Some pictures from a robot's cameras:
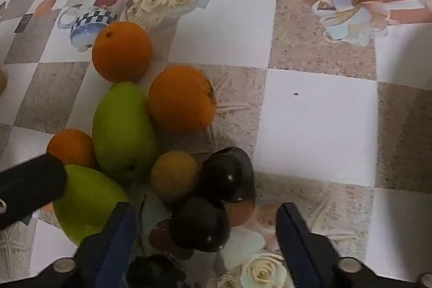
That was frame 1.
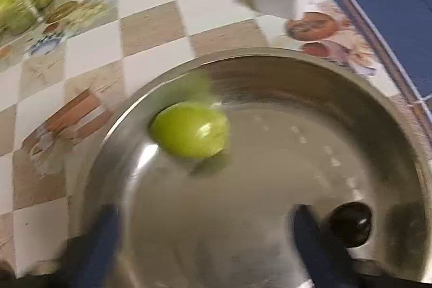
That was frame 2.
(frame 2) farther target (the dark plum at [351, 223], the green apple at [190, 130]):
green apple
